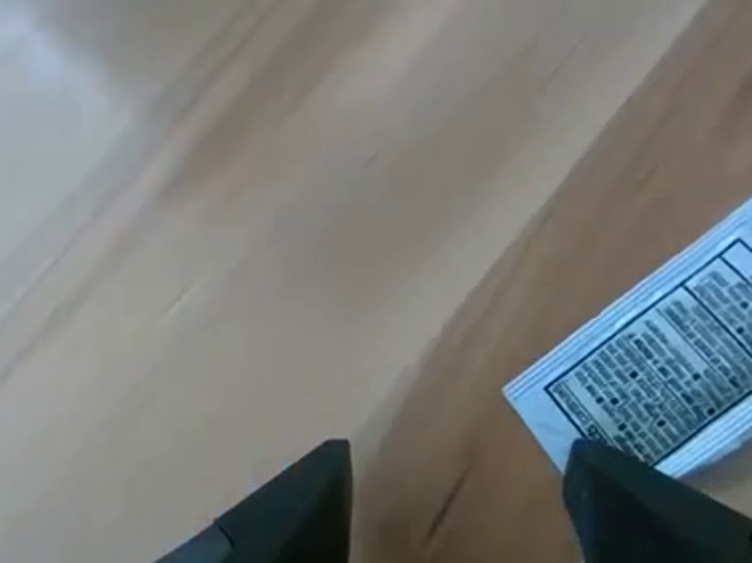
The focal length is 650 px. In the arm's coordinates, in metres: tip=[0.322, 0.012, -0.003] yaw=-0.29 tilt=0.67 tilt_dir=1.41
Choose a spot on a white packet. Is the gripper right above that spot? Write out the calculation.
White packet: at (709, 359)
Spot straight below the gripper: (474, 476)
Offset right in the picture ≈ 0.039 m
Offset up in the picture ≈ 0.018 m
Picture right, in the arm's axes = (cos(yaw), sin(yaw)) = (cos(-0.29), sin(-0.29)) = (0.958, -0.286)
Picture up, in the arm's axes = (-sin(yaw), cos(yaw)) = (0.286, 0.958)
Move = offset right × picture right + offset up × picture up = 0.039 × (0.958, -0.286) + 0.018 × (0.286, 0.958) = (0.043, 0.006) m
Target = tip + move = (0.322, 0.012) + (0.043, 0.006) = (0.365, 0.018) m
Distance to move = √(0.043² + 0.006²) = 0.043 m
Lined up (within 0.02 m)? 0.043 ≥ 0.02, so no
